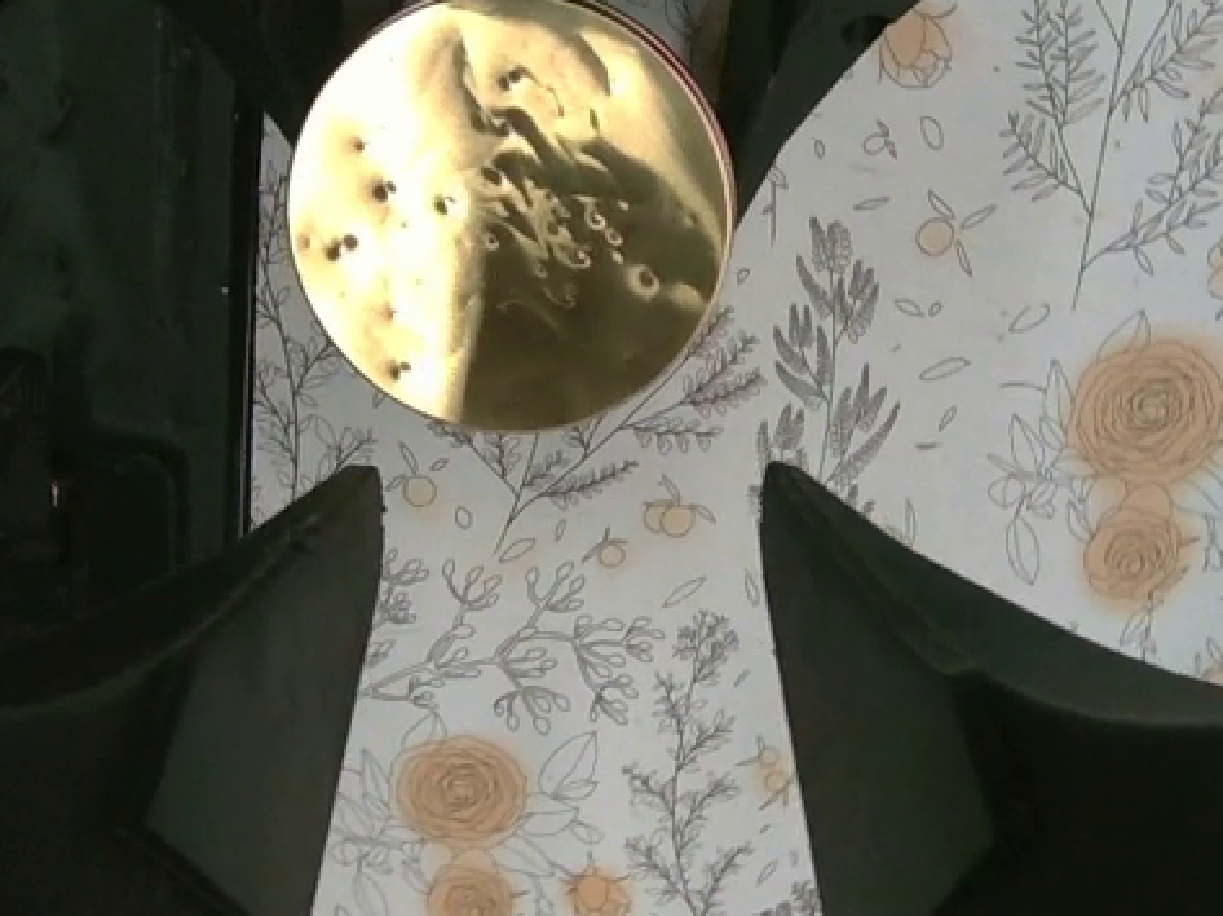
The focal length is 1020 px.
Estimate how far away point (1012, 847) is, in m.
0.063
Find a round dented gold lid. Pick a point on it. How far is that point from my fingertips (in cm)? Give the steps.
Where the fingertips would meet: at (570, 489), depth: about 14.9 cm
Round dented gold lid: at (513, 192), depth: about 18.7 cm
Forward = object depth - fingertip depth = 18.7 - 14.9 = 3.8 cm
Right of the fingertips: about -1.1 cm
Down from the fingertips: about -4.9 cm
Distance = sqrt(forward^2 + right^2 + down^2) = sqrt(3.8^2 + (-1.1)^2 + (-4.9)^2) = 6.3 cm
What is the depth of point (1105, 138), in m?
0.246
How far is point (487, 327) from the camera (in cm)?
19.4
